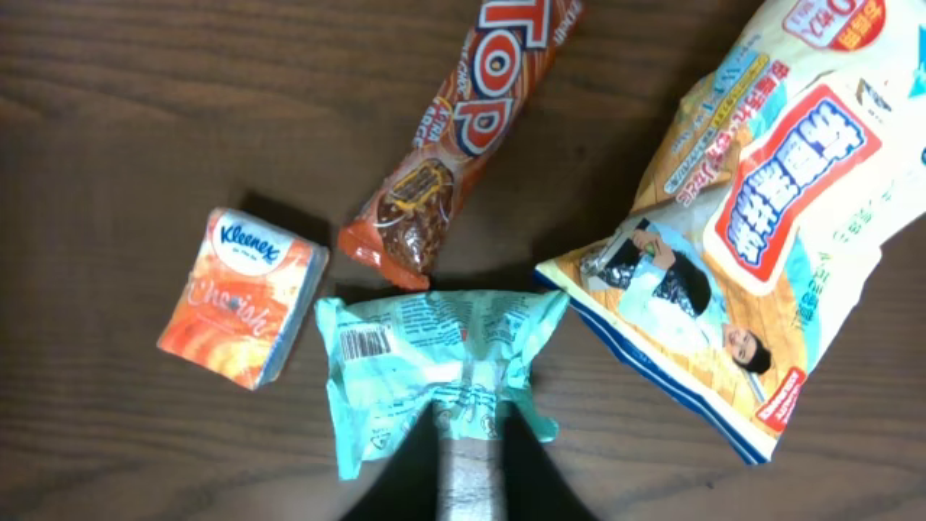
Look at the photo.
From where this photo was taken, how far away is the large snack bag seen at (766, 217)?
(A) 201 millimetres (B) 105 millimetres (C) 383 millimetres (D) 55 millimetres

A

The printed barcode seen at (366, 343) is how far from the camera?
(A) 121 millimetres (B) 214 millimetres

B

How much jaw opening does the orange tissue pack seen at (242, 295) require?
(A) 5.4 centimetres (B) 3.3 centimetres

A

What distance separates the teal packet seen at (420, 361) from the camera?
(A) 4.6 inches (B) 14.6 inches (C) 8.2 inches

C

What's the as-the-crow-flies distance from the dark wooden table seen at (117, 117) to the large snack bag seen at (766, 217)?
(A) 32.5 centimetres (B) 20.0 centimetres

A

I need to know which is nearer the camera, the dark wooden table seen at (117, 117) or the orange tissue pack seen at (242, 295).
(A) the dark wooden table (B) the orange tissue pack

B

